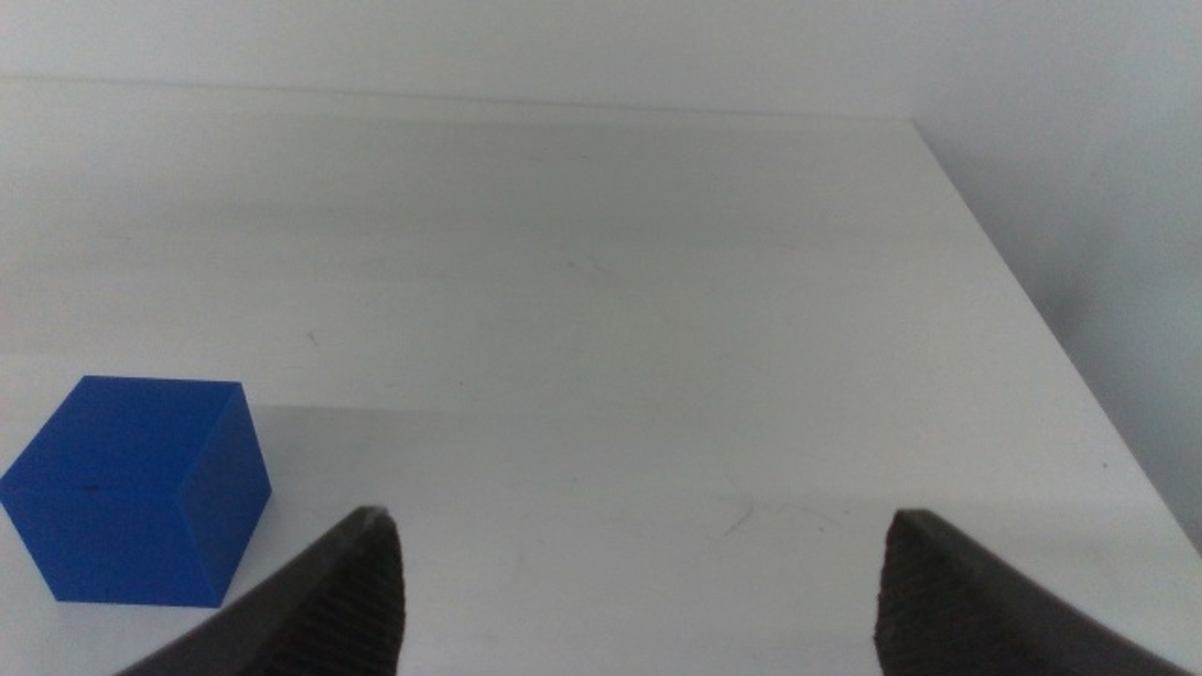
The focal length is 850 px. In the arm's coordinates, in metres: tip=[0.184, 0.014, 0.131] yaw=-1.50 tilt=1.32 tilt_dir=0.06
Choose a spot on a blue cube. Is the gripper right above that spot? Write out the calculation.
Blue cube: at (136, 489)
Spot straight below the gripper: below the image
Error right in the image ≈ -0.133 m
Error up in the image ≈ 0.092 m
Image right, in the arm's axes = (cos(yaw), sin(yaw)) = (cos(-1.50), sin(-1.50)) = (0.071, -0.997)
Image up, in the arm's axes = (-sin(yaw), cos(yaw)) = (0.997, 0.071)
Move = error right · image right + error up · image up = -0.133 · (0.071, -0.997) + 0.092 · (0.997, 0.071) = (0.082, 0.139) m
Goal = tip + move = (0.184, 0.014) + (0.082, 0.139) = (0.266, 0.153) m
Distance to move = √(0.082² + 0.139²) = 0.161 m
Lined up (within 0.02 m)? 0.161 ≥ 0.02, so no
